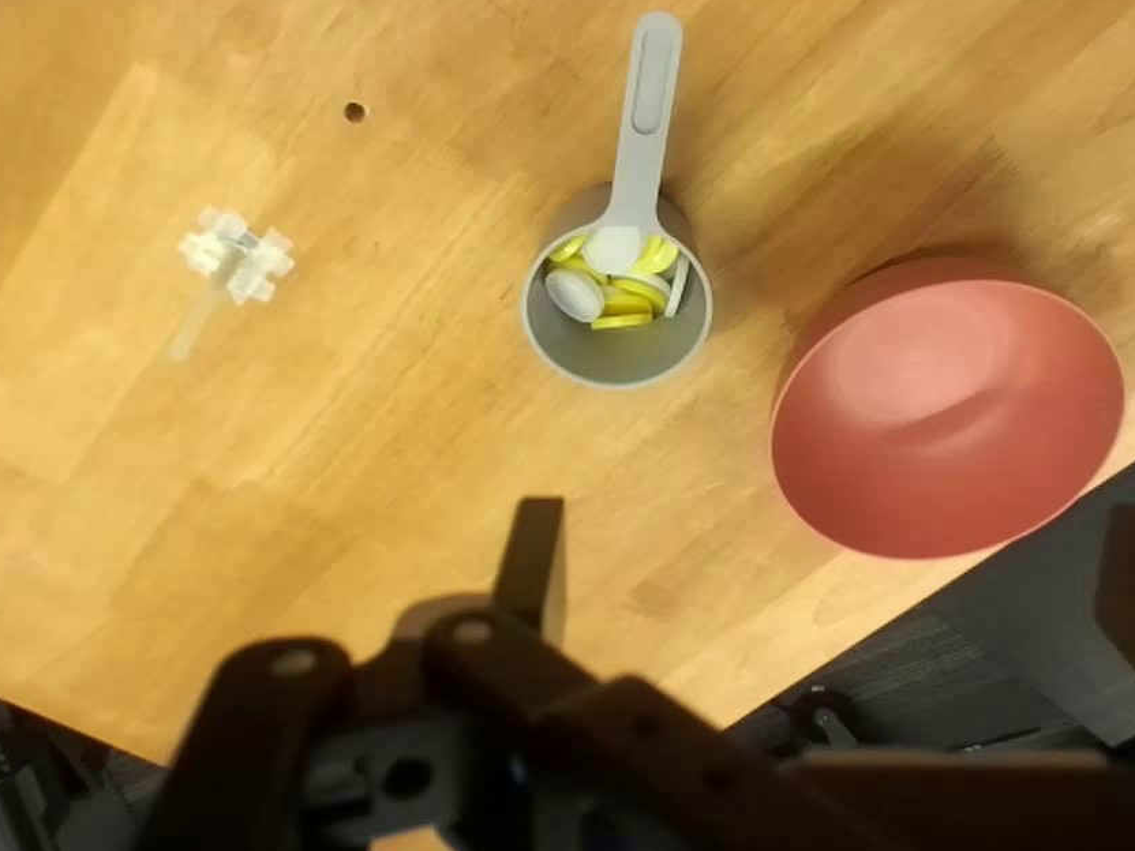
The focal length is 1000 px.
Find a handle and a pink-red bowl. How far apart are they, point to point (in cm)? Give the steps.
Handle: at (658, 37), depth ≈ 38.1 cm
Pink-red bowl: at (948, 394), depth ≈ 54.1 cm
Offset in the image plane ≈ 20.8 cm
Depth offset = 54.1 - 38.1 = 16.0 cm
Total distance = √(offset in the image plane² + depth offset²) = √(20.8² + 16.0²) = 26.2 cm
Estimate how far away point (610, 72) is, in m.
0.443
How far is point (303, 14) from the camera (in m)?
0.427
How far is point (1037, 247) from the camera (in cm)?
49.5
